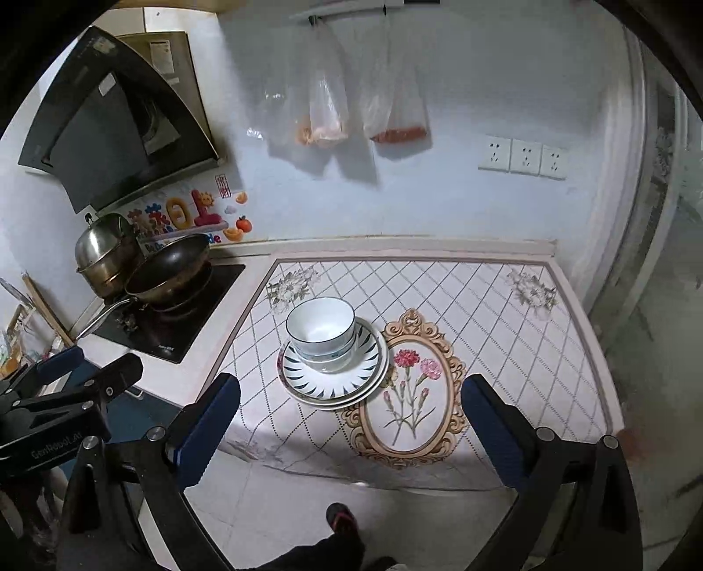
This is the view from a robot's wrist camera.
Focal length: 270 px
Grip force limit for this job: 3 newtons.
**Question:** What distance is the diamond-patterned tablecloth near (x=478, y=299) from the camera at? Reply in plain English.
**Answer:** Roughly 23.3 in from the viewpoint.

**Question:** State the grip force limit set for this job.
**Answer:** The grip force limit is 3 newtons.

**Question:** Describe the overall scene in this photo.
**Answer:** This is a small kitchen with a counter covered by a pale patterned cloth, on which dishes are stacked. To the left, a pan and a pot sit on a black cooktop beneath a dark range hood, and plastic bags hang on the wall. Dark gripper arms reach in from the lower edge, and a person's leg and shoe can be seen near the floor.

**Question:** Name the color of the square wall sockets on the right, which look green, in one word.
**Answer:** White

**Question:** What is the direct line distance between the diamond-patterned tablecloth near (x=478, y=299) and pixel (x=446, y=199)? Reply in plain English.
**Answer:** Close to 10.8 in.

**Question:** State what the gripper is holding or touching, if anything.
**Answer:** Nothing; its jaws are empty.

